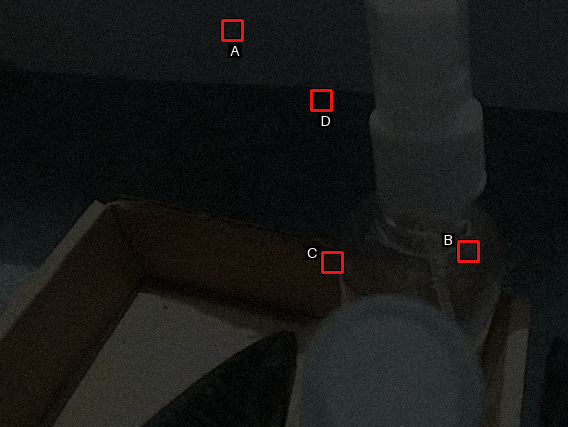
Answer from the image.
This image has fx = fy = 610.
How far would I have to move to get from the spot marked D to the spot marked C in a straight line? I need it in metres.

Estimated: 0.136 m.

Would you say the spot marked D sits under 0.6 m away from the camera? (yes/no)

yes

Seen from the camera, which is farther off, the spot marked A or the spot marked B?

That would be the spot marked A.

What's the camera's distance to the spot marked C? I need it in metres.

Roughly 0.205 m from the viewpoint.

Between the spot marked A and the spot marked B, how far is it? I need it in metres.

They're about 0.215 m apart.

